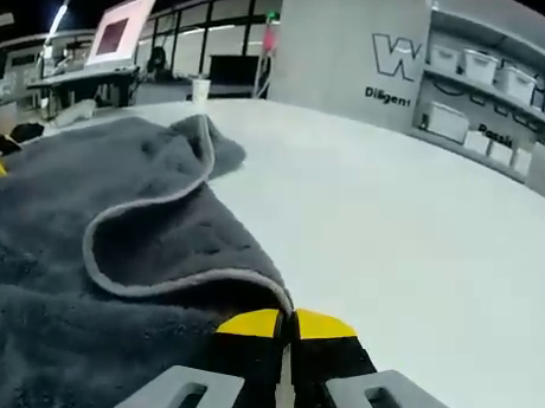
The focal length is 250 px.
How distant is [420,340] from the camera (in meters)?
0.11

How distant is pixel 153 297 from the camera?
0.374 feet

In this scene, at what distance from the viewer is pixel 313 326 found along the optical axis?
9.1 cm

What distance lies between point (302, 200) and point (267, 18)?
13.176ft

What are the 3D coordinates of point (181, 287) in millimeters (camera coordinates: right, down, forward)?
(-47, 44, 118)

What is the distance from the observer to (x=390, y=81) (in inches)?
87.02

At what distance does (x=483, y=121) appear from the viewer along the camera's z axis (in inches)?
69.11

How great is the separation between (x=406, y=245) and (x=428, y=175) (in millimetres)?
297

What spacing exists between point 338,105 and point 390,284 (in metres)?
2.79

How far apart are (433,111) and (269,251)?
229.9 centimetres

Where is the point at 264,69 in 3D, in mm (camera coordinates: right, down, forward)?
(-97, -1562, 2606)

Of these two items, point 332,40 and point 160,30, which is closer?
point 332,40

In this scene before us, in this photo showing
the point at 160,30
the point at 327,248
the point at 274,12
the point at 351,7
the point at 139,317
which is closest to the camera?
the point at 139,317

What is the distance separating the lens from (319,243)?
192 mm

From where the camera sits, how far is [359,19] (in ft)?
6.83

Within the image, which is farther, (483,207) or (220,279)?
(483,207)

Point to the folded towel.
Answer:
[64,256]

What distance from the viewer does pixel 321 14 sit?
7.292 ft
